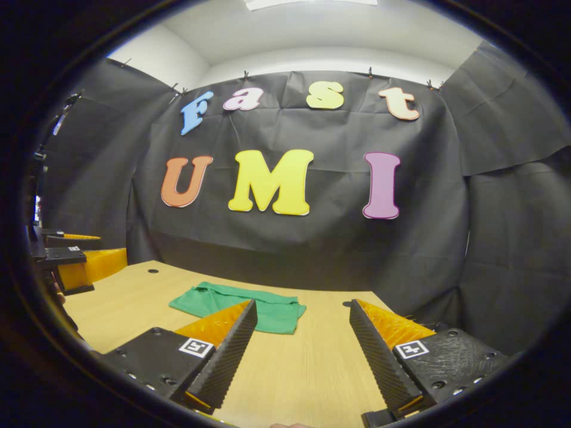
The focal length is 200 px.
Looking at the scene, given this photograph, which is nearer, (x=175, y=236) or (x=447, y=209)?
(x=447, y=209)

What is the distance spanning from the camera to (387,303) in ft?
2.113

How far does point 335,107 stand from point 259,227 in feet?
2.436

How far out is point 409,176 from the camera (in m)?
0.657

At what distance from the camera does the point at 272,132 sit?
2.719ft

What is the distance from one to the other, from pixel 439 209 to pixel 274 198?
710 millimetres

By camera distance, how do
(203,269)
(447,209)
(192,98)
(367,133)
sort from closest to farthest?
(447,209) → (367,133) → (203,269) → (192,98)

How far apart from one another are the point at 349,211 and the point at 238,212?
45.1 cm

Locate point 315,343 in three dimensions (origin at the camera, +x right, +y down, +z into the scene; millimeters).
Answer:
(64, 367, 368)

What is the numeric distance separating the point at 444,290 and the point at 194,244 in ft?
3.813

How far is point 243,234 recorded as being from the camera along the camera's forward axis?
30.25 inches

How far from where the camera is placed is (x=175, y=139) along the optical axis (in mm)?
936

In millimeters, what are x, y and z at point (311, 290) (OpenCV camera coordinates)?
(103, 370, 743)

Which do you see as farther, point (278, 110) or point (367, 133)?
point (278, 110)

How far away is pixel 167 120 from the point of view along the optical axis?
971mm

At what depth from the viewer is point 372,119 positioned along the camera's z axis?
73.8 cm

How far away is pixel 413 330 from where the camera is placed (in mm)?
73

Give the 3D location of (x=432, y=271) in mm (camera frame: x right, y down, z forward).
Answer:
(612, 274, 592)

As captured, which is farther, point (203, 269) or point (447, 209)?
point (203, 269)

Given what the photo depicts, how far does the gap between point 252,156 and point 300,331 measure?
0.789 m

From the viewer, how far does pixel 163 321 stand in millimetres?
369

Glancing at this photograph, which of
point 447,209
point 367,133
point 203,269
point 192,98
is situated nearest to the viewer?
point 447,209

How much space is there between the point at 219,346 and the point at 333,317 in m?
0.553
